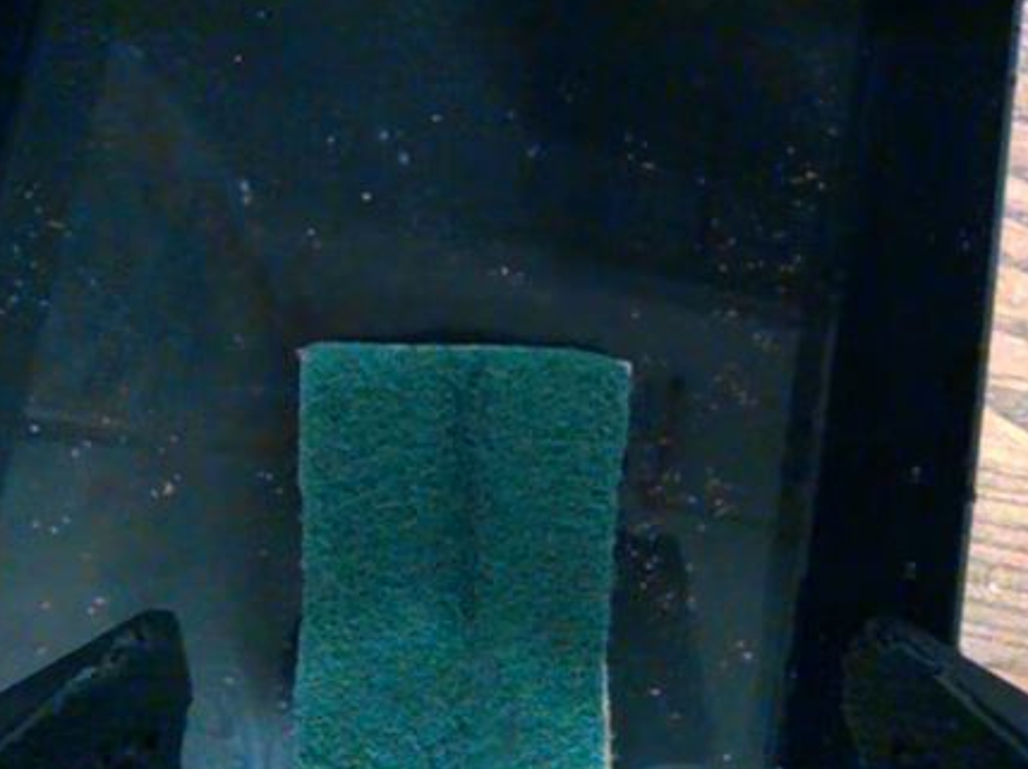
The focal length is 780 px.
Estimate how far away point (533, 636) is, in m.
0.136
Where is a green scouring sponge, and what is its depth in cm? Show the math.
Pixel: (461, 525)
Opposite edges: (303, 576), (612, 582)
Apparent size = sqrt((612 - 303)^2 + (582 - 576)^2) = 309 px
Actual size ≈ 5.4 cm
Distance = focal length * actual size / apparent size = 780 * 5.4 / 309 = 13.6 cm
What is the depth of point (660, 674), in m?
0.147
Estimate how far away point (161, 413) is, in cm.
14.9
